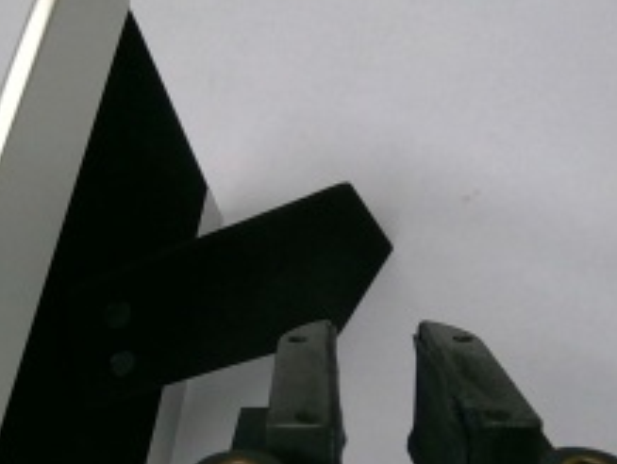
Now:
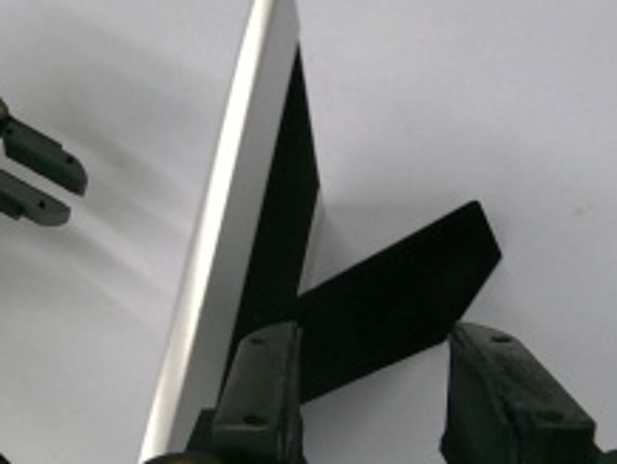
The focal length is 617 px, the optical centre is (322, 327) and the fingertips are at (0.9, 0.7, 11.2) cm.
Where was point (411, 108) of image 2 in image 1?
[305, 116]
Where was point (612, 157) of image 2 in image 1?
[497, 145]
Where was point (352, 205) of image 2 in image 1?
[247, 208]
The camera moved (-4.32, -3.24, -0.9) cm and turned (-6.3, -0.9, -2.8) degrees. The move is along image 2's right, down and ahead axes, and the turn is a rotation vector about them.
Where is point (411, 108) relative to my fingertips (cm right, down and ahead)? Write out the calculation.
In image 1: (305, 116)
Lens distortion: small
With the camera's turn undone = (305, 116) rotated by (6.3, 0.9, 2.8) degrees = (327, 37)
Parallax in x = 327 − 411 = -84 px
Pixels from centre = 327 − 322 = 5 px
Depth = (focal length × move right − pixels from centre × move ahead) ÷ parallax = (617 × (-4.32) − 5 × (-0.9)) ÷ (-84) = (-2665.44 − (-4.5)) ÷ (-84) = -2660.94 ÷ (-84) = 31.7 cm
Right of the camera = (x − centre x) × depth ÷ focal length = (411 − 322) × 31.7 ÷ 617 = 4.6 cm
Down from the camera = (y − centre y) × depth ÷ focal length = (108 − 327) × 31.7 ÷ 617 = -11.3 cm
Offset = (right, down, depth) − fingertips = (4.6, -11.3, 31.7) − (0.9, 0.7, 11.2) = (3.7, -12.0, 20.5) cm
If I closed now, would that point be between the fingertips? no
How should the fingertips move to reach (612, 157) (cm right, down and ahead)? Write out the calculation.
In image 1: (497, 145)
Lens distortion: small
With the camera's turn undone = (497, 145) rotated by (6.3, 0.9, 2.8) degrees = (525, 77)
Parallax in x = 525 − 612 = -87 px
Pixels from centre = 525 − 322 = 203 px
Depth = (focal length × move right − pixels from centre × move ahead) ÷ parallax = (617 × (-4.32) − 203 × (-0.9)) ÷ (-87) = (-2665.44 − (-182.7)) ÷ (-87) = -2482.74 ÷ (-87) = 28.5 cm
Right of the camera ≈ 13.6 cm
Down from the camera ≈ -8.0 cm
Offset = (right, down, depth) − fingertips = (13.6, -8.0, 28.5) − (0.9, 0.7, 11.2) = (12.7, -8.7, 17.3) cm
If I closed now, would that point be between the fingertips? no
